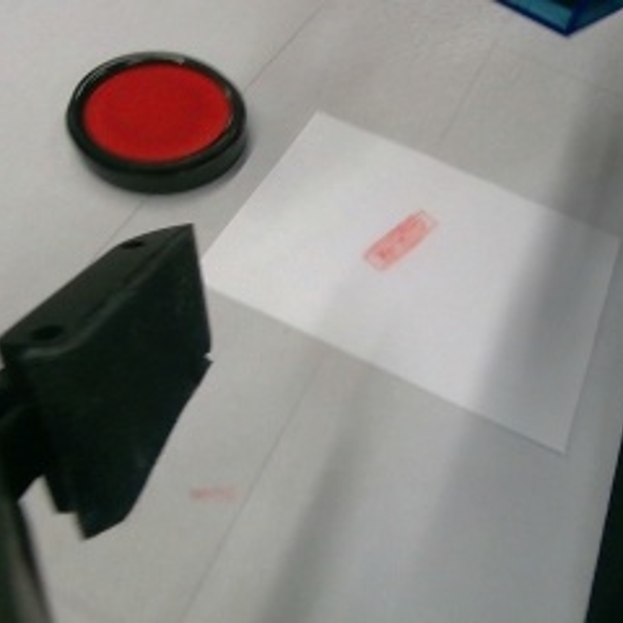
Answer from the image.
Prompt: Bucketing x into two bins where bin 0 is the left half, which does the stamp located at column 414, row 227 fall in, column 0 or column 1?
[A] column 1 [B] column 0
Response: [A]

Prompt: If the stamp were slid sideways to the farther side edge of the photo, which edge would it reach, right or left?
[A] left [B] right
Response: [A]

